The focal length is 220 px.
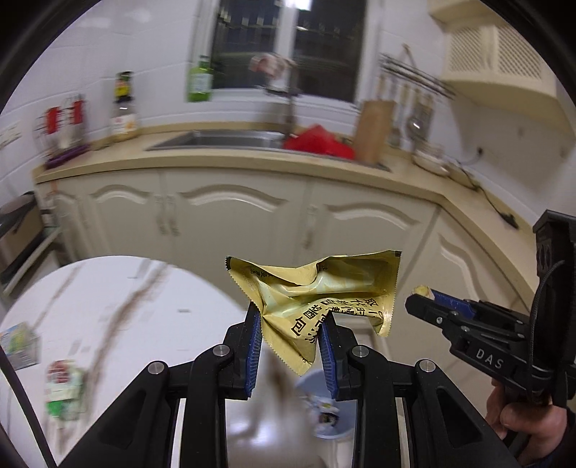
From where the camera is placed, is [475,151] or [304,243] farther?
[475,151]

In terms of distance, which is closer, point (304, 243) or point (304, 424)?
point (304, 424)

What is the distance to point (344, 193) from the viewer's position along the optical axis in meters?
0.630

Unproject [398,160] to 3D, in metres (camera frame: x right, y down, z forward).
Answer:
(0.505, -0.427, 0.917)

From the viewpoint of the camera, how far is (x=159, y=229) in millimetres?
706

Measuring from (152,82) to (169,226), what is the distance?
85.4 cm

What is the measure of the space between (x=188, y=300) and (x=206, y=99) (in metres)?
1.062

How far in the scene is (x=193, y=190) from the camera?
627 millimetres

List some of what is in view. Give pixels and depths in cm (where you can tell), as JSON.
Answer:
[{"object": "crumpled yellow wrapper", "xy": [317, 295], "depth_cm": 10.5}, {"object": "floor bin", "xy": [324, 407]}]

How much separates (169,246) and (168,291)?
525 millimetres

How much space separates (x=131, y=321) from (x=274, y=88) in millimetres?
908

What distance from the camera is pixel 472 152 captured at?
962 mm

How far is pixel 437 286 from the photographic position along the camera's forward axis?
2.000 ft

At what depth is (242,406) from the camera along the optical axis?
0.613 feet

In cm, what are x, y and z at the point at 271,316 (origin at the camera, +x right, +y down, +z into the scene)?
(-0.7, 2.7, 10.0)

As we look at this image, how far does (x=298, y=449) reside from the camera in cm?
15.5

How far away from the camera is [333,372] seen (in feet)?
0.230

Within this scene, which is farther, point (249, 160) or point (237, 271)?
point (249, 160)
